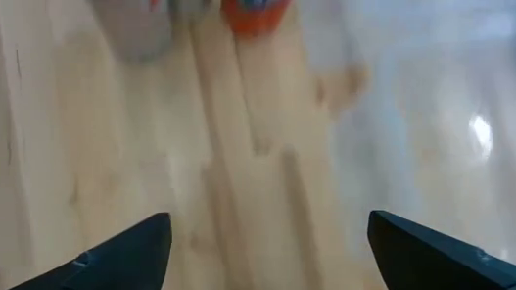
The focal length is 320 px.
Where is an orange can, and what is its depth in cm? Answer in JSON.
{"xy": [253, 16], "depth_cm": 28.7}
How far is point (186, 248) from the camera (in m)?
0.311
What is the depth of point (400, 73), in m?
0.359
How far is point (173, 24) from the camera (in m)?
0.324
